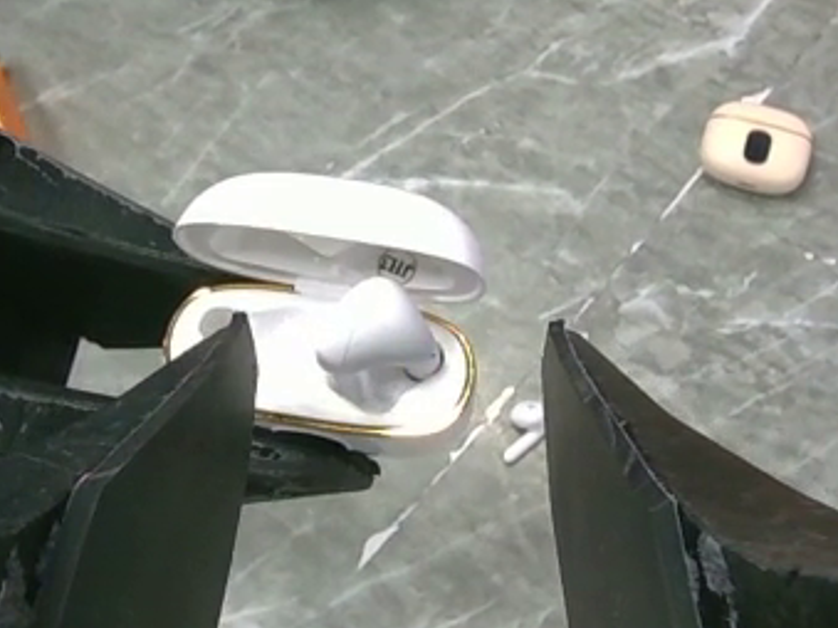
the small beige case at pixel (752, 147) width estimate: 5.3 centimetres
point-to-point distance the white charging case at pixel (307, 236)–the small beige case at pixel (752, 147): 37.6 centimetres
